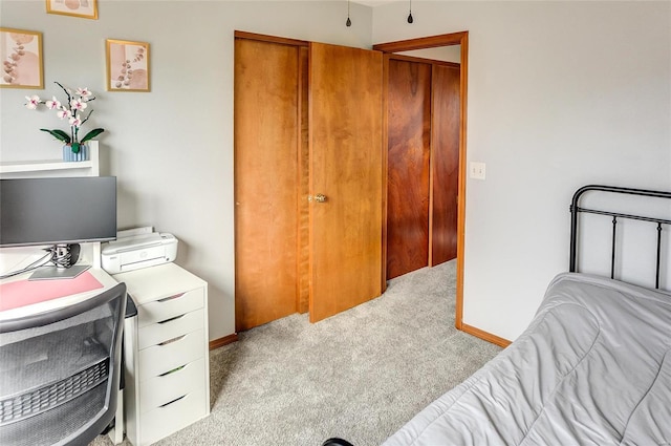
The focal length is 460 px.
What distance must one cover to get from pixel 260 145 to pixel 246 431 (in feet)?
5.71

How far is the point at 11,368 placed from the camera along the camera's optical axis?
1309 millimetres

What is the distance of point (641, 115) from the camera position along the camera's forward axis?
2254 millimetres

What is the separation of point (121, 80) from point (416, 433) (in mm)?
2142

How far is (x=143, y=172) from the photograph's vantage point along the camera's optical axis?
2488 mm

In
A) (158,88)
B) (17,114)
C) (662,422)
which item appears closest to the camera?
(662,422)

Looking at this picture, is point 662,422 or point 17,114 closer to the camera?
point 662,422

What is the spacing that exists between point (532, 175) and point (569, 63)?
63 centimetres

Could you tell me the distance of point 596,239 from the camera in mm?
2467

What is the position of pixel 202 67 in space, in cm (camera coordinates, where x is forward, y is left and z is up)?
(264, 76, 89)

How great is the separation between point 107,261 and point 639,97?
8.77ft

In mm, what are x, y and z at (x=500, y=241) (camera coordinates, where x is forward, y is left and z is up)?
(2928, -1045, -119)

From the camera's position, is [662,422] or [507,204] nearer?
[662,422]

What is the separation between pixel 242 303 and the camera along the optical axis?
3135 mm

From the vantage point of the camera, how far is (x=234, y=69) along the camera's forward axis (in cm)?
281

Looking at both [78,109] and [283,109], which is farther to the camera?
[283,109]

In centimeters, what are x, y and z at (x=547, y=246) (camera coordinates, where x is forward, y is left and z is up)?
(269, -124, -13)

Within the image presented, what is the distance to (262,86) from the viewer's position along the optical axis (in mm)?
3002

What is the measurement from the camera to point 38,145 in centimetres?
214

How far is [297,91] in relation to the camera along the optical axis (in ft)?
10.5

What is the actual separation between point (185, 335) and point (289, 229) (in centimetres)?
134

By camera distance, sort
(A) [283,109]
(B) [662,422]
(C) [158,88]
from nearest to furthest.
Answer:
(B) [662,422] < (C) [158,88] < (A) [283,109]

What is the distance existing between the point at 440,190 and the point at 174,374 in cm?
327
